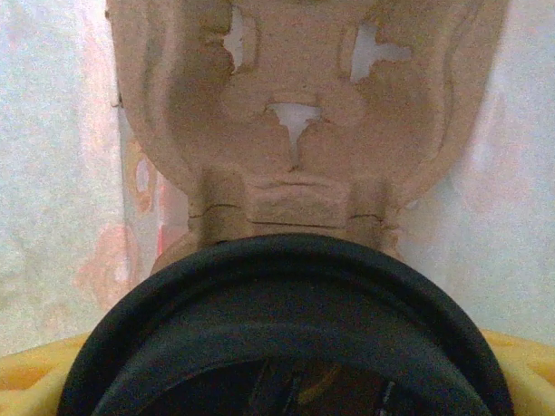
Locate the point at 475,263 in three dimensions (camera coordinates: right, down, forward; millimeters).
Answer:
(104, 29, 184)

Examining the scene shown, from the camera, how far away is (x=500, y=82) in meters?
0.153

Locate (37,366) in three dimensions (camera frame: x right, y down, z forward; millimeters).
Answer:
(-48, 32, 71)

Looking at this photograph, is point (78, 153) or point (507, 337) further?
point (78, 153)

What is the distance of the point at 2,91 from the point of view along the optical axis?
152mm

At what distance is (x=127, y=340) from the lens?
0.071 metres

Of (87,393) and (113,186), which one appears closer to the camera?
(87,393)

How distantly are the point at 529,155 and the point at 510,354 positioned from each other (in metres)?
0.129

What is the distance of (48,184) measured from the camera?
0.548 feet

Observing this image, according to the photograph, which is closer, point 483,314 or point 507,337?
point 507,337

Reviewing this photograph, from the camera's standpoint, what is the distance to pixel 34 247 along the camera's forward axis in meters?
0.179

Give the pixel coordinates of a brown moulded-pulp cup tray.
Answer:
[300, 109]

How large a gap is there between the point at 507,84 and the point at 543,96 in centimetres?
1.8

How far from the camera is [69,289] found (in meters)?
0.188

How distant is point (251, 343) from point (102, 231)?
146mm

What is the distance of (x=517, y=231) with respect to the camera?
0.178 metres

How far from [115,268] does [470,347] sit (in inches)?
6.55

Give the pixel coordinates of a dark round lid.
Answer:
(291, 326)

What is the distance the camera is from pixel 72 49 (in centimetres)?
14.6
